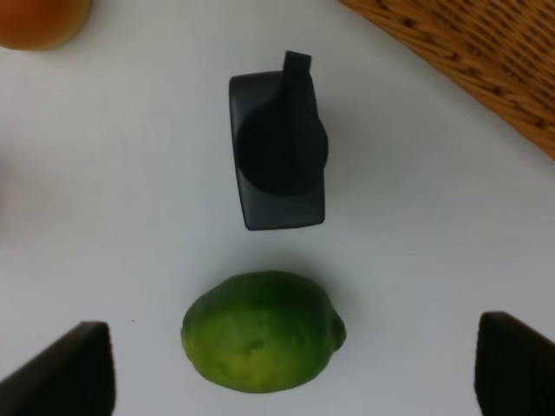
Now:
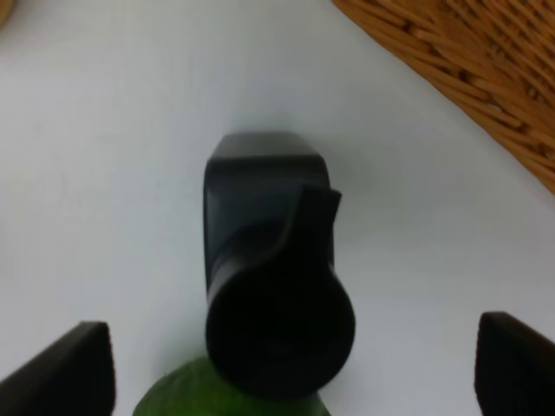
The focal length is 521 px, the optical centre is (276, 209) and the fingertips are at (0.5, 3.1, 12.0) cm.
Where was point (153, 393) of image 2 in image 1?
[196, 300]
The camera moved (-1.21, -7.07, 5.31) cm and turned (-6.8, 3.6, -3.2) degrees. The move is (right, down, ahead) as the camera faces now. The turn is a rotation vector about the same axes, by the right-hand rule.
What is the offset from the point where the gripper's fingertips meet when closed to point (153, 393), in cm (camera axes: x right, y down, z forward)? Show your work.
Match in image 1: (196, 300)
Lens distortion: small
Corrected for the turn = (196, 300) rotated by (6.8, -3.6, 3.2) degrees = (160, 233)
Shift in y = 233 - 393 = -160 px
Pixels from centre = 233 - 209 = 24 px
Depth = (focal length * move down - pixels from centre * move ahead) / shift = (521 * (-7.07) - 24 * 5.31) / (-160) = (-3683.47 - 127.44) / (-160) = -3810.91 / (-160) = 23.8 cm
Right of the camera = (x - centre x) * depth / focal length = (153 - 276) * 23.8 / 521 = -5.6 cm
Down from the camera = (y - centre y) * depth / focal length = (393 - 209) * 23.8 / 521 = 8.4 cm
From the fingertips = (right, down, depth) - fingertips = (-5.6, 8.4, 23.8) - (0.5, 3.1, 12.0) = (-6.1, 5.3, 11.8) cm
Between the fingers? no
